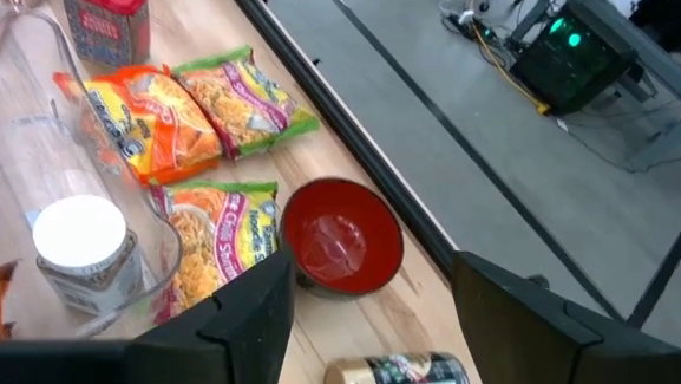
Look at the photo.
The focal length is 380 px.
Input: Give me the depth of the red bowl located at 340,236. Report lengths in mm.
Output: 370
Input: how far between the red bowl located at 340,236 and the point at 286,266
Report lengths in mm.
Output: 280
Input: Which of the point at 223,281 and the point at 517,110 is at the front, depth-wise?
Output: point at 223,281
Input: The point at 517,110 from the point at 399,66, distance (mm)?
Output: 838
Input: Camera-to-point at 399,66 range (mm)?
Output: 2227
